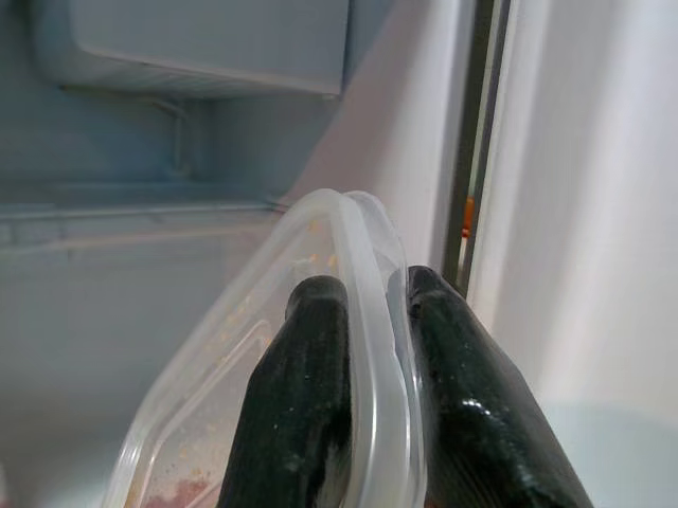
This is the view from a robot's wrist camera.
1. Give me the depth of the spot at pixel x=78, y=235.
0.31 meters
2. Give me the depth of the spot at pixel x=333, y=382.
0.06 meters
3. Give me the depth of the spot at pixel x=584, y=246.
0.23 meters
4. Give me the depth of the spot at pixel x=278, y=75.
0.30 meters
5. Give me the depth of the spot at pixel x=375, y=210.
0.11 meters
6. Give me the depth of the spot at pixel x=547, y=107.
0.21 meters
